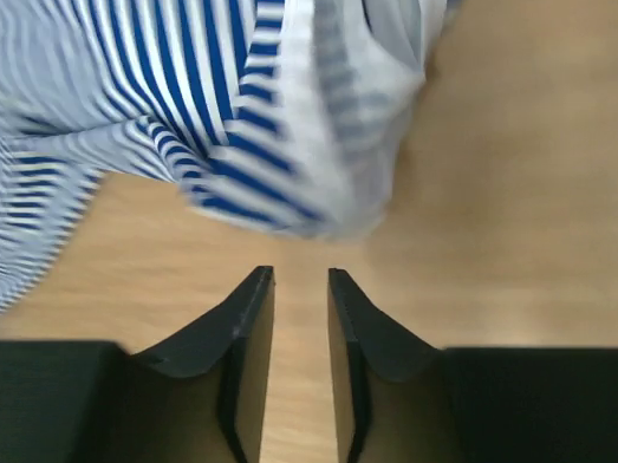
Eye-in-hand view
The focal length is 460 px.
**ok so the spot at pixel (x=547, y=182) and the spot at pixel (x=112, y=171), which one is further away from the camera in this shot
Format: JSON**
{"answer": "spot at pixel (x=112, y=171)"}

**Camera-to-spot at pixel (x=514, y=18) range (metres)? Format: JSON**
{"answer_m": 0.160}

**Give me the direct distance from the spot at pixel (x=547, y=182) to the spot at pixel (x=112, y=171). Use metres. Format: JSON**
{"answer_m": 0.237}

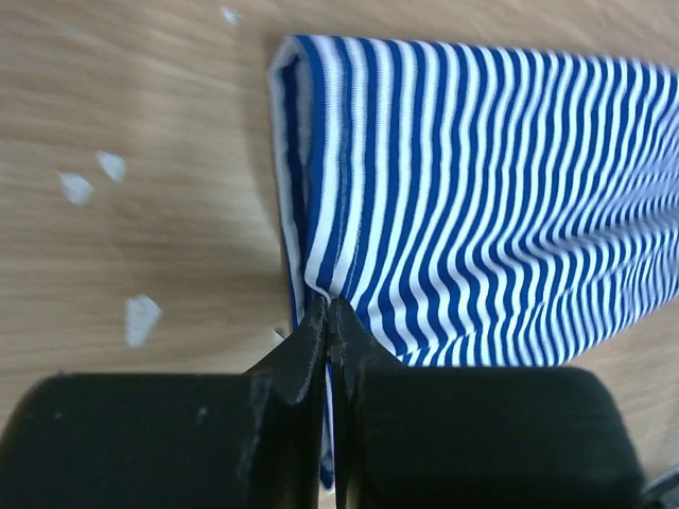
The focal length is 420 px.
**ok so the spot at pixel (x=658, y=308) and the spot at pixel (x=638, y=121), which one is further away from the camera in this shot
Format: JSON**
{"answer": "spot at pixel (x=658, y=308)"}

**Camera-to-spot at pixel (x=44, y=90) range (metres)? Format: JSON**
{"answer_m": 0.098}

**Give me the direct distance from the spot at pixel (x=412, y=173) to the spot at pixel (x=396, y=200). Use metres. Format: JSON**
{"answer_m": 0.012}

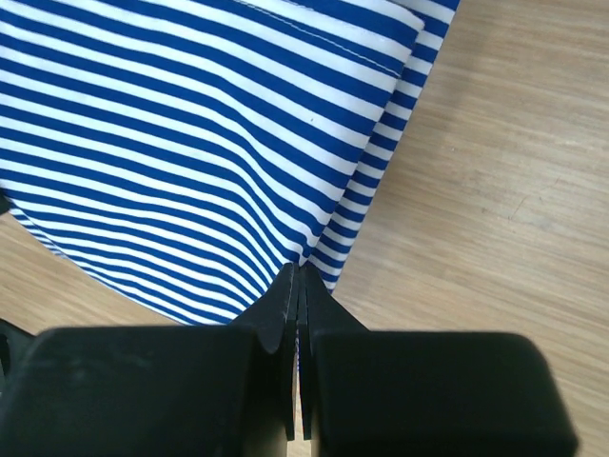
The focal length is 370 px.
**ok so the spot at pixel (x=103, y=288) and the spot at pixel (x=253, y=83), which one is further away from the camera in this shot
Format: JSON**
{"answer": "spot at pixel (x=103, y=288)"}

**Camera-to-spot at pixel (x=294, y=218) range (metres)? Format: JSON**
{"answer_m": 0.148}

**Give me the direct distance from the spot at pixel (x=294, y=218) to the spot at pixel (x=322, y=120). Use metres. Format: JSON**
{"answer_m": 0.039}

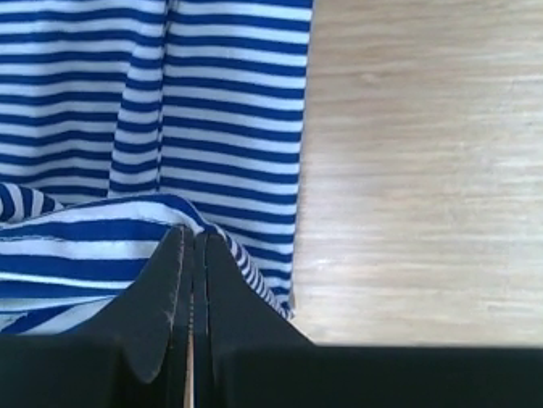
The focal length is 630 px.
**ok so the spot at pixel (x=63, y=195) and the spot at pixel (x=157, y=271), which one is further away from the camera in this shot
Format: JSON**
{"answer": "spot at pixel (x=63, y=195)"}

**Camera-to-spot at pixel (x=500, y=233) range (metres)? Format: JSON**
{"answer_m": 0.291}

**Give me the direct distance from the spot at pixel (x=63, y=195) to the spot at pixel (x=157, y=271). Use metres. Format: JSON**
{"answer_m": 0.211}

